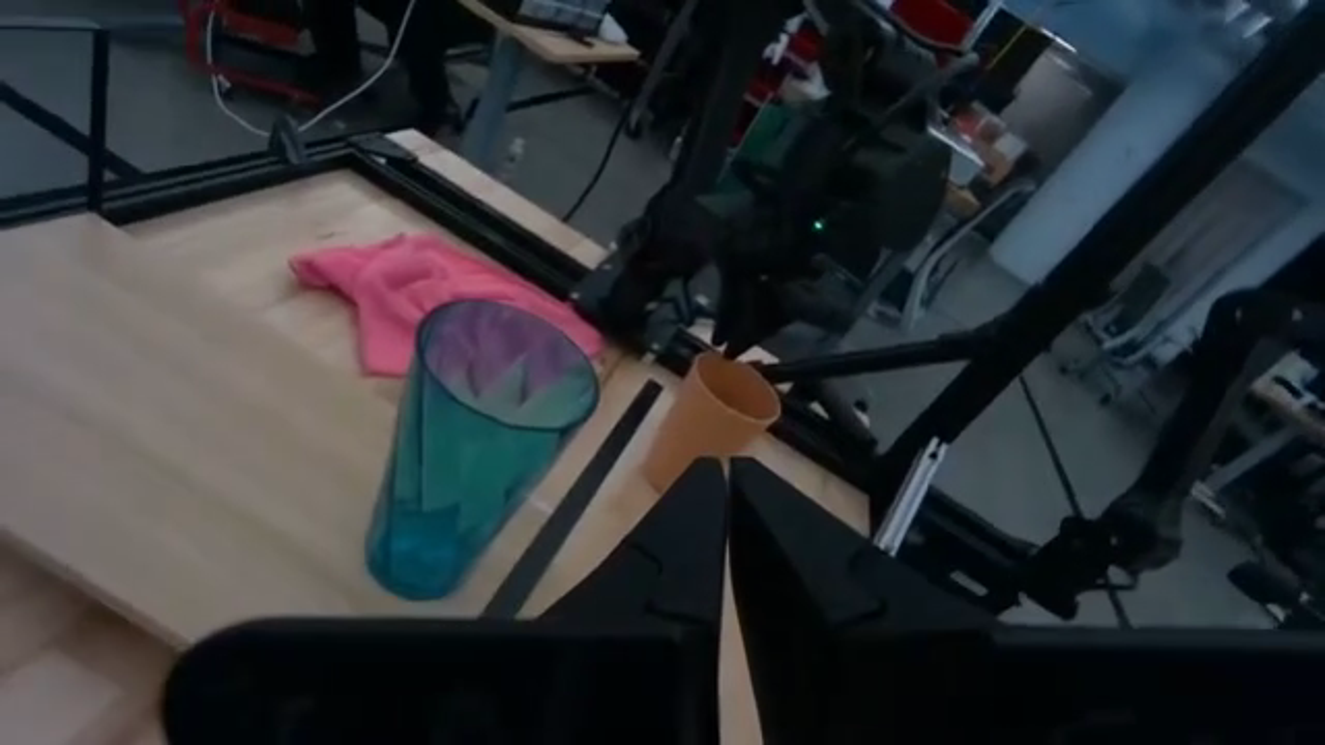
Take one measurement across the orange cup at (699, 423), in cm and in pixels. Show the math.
True size ~ 14.4 cm
Endpoints: (646, 477), (754, 369)
Size in the image = sqrt((754 - 646)**2 + (477 - 369)**2) = 153 px
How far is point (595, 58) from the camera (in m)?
2.279
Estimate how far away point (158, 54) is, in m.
2.534
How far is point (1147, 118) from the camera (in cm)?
435.4
